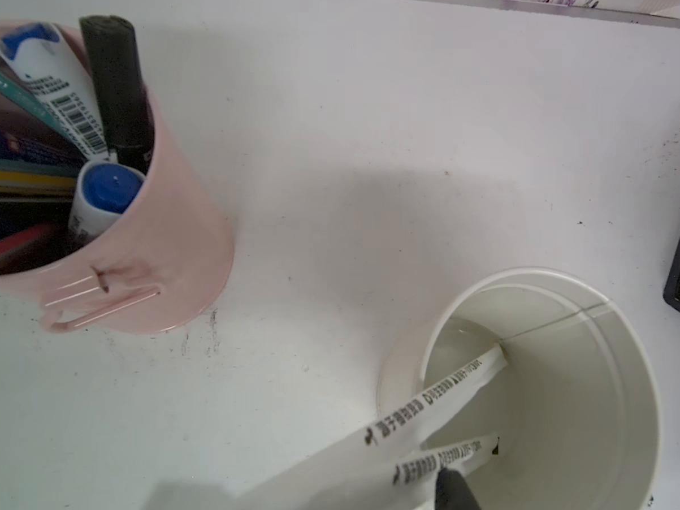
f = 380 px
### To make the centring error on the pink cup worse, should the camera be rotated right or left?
right

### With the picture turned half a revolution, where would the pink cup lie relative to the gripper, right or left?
right

